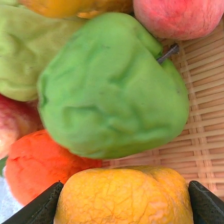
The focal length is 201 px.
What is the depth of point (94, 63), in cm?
7.7
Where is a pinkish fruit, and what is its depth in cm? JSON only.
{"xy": [180, 15], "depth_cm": 7.9}
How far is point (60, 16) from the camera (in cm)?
8.5
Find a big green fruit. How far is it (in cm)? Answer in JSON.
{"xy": [111, 87], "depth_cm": 7.5}
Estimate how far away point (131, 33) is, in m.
0.077
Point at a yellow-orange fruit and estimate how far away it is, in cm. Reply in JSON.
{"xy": [124, 207], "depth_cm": 7.2}
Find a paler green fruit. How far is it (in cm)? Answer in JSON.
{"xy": [6, 46], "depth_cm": 10.8}
